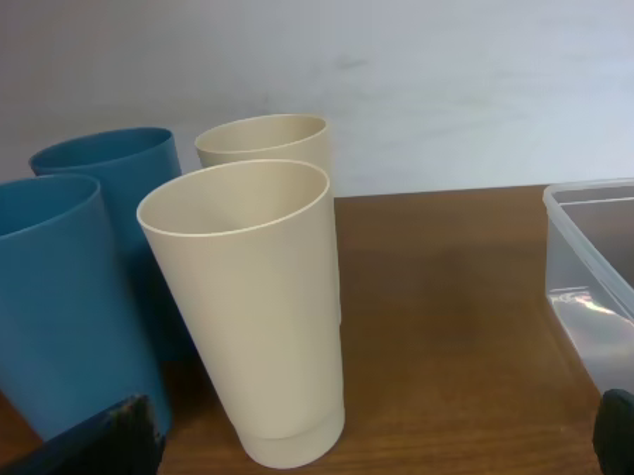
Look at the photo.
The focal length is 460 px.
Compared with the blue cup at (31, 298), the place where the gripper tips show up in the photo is lower.
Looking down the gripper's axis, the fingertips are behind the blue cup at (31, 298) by 10.9cm.
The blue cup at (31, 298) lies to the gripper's left.
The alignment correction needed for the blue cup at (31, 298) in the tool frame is 16.2cm to the left and 3.8cm down.
